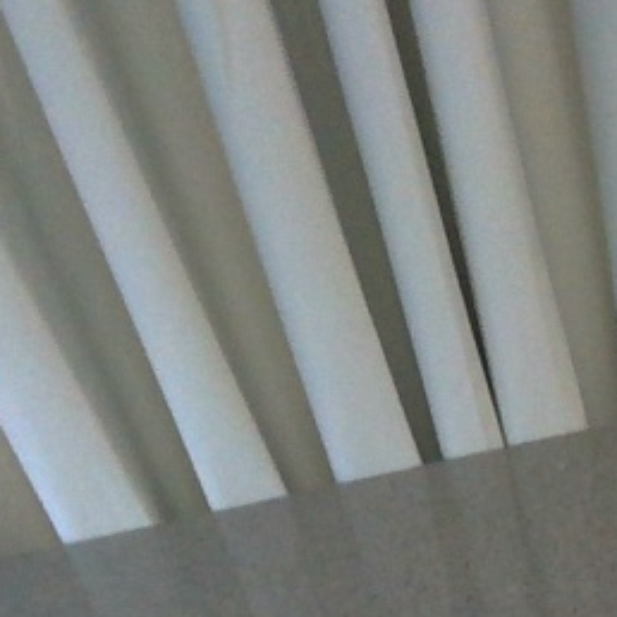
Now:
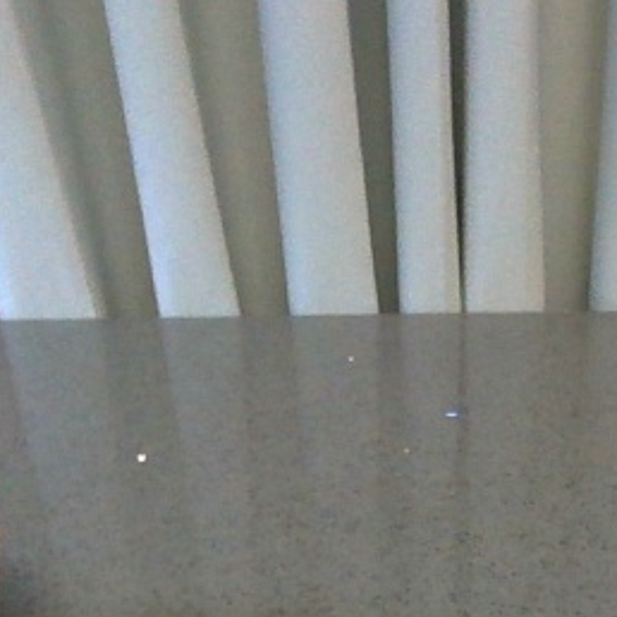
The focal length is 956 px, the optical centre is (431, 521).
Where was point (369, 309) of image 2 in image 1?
[412, 462]
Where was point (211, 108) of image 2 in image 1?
[218, 307]
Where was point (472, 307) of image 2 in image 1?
[514, 439]
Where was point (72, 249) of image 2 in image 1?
[116, 464]
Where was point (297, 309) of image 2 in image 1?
[341, 477]
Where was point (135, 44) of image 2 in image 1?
[133, 269]
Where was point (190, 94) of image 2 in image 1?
[194, 301]
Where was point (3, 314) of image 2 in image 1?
[66, 539]
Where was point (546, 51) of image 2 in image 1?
[534, 181]
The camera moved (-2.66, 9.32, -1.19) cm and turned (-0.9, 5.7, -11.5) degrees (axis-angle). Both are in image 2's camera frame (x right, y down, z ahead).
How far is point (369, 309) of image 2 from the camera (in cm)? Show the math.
Match in image 1: (412, 462)
Lens distortion: small
With the camera's turn undone = (412, 462) rotated by (0.9, -5.7, 11.5) degrees = (331, 434)
Shift in y = 434 − 309 = 125 px
Pixels from centre = 434 − 521 = -87 px
Depth = (focal length × move down − pixels from centre × move ahead) / shift = (956 × 9.32 − (-87) × (-1.19)) / 125 = (8909.92 − 103.53) / 125 = 8806.39 / 125 = 70.5 cm
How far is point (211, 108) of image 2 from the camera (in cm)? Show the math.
Match in image 1: (218, 307)
Lens distortion: small
With the camera's turn undone = (218, 307) rotated by (0.9, -5.7, 11.5) degrees = (166, 237)
Shift in y = 237 − 108 = 129 px
Pixels from centre = 237 − 521 = -284 px
Depth = (focal length × move down − pixels from centre × move ahead) / shift = (956 × 9.32 − (-284) × (-1.19)) / 129 = (8909.92 − 337.96) / 129 = 8571.96 / 129 = 66.4 cm
